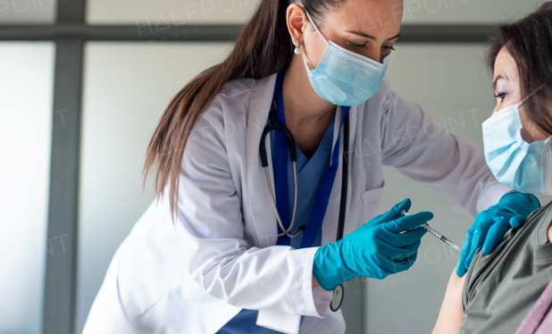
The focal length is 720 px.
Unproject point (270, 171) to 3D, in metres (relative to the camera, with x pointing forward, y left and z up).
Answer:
(1.42, 0.01, -0.01)

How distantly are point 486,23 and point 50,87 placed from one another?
201 cm

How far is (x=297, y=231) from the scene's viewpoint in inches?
57.9

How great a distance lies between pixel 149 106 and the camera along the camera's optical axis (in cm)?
342

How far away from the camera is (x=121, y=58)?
135 inches

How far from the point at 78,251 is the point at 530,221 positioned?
2648 millimetres

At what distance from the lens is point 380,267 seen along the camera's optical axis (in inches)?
46.7

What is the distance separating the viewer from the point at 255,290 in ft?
4.13

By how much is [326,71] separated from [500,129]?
16.3 inches

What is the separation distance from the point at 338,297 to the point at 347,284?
1751 millimetres

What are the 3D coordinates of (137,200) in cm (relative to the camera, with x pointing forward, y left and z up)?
(338, 64, -16)

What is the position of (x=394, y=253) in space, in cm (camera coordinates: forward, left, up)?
(121, -20, -15)

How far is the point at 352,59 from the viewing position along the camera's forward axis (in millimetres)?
1334

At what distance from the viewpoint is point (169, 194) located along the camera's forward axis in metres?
1.38

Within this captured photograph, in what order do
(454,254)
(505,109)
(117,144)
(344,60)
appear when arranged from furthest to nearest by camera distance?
(117,144)
(454,254)
(344,60)
(505,109)

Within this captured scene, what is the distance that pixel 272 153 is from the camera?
4.79ft

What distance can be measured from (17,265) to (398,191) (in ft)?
5.86

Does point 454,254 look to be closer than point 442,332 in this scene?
No

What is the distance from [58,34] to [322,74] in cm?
240

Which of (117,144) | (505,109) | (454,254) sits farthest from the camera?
(117,144)

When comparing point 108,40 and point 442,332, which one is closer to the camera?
point 442,332

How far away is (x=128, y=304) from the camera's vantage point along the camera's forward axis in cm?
144
